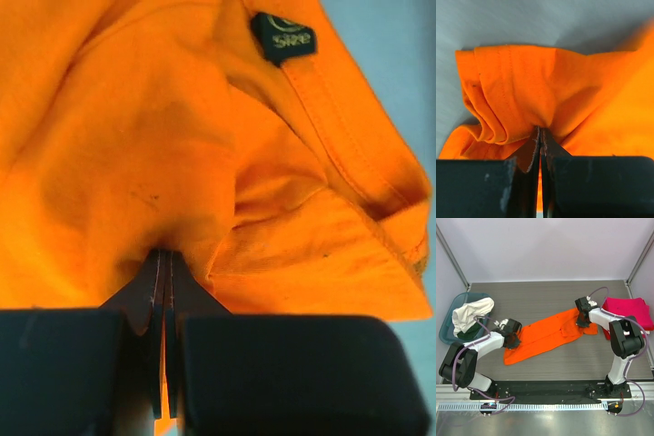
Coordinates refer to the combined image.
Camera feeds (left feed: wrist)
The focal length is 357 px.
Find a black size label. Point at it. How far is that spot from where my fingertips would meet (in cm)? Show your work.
Where the fingertips would meet: pixel (165, 260), depth ≈ 14.9 cm
Black size label: pixel (282, 39), depth ≈ 11.2 cm
Ahead = object depth - fingertip depth = 11.2 - 14.9 = -3.7 cm
Right of the fingertips ≈ 3.8 cm
Down from the fingertips ≈ -7.4 cm
Total distance = √(ahead² + right² + down²) = √((-3.7)² + 3.8² + (-7.4)²) = 9.1 cm
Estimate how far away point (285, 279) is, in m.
0.138
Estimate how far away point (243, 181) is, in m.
0.129
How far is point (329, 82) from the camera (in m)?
0.118
